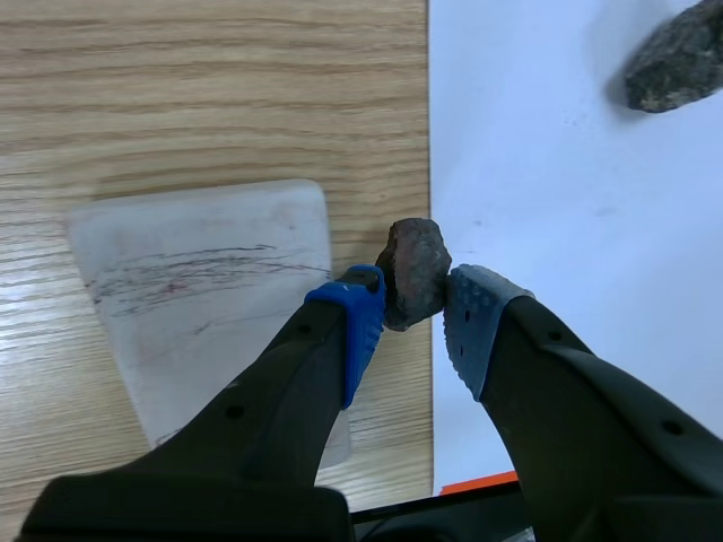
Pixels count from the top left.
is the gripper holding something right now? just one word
yes
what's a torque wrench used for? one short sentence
it tightens bolts or nuts to a specific torque.
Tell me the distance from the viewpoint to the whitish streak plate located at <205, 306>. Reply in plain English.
12.3 centimeters from the camera.
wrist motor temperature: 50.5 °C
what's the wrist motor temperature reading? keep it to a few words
50.5 °c
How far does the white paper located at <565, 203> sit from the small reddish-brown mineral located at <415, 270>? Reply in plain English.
Best guess: 5.0 centimeters.
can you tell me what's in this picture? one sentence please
a black gripper with blue fingertips is holding a small reddish-brown rock over a wood-grain surface, with a scratched white plate on the left and a white sheet with another dark rock on the right.
